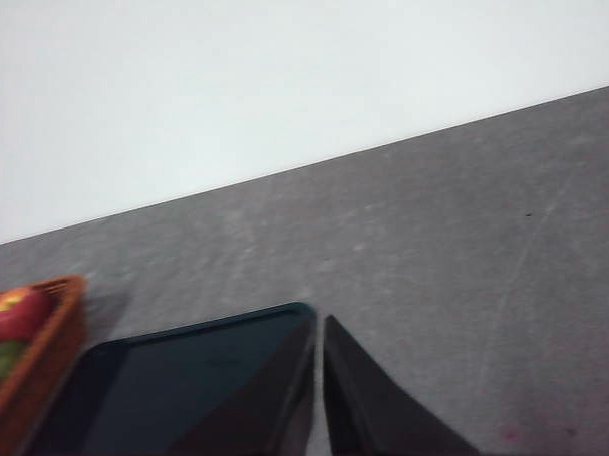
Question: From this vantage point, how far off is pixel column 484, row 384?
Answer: 33.3 centimeters

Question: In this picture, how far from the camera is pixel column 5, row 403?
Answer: 40.3 centimeters

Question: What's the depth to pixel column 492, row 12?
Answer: 62.7 centimeters

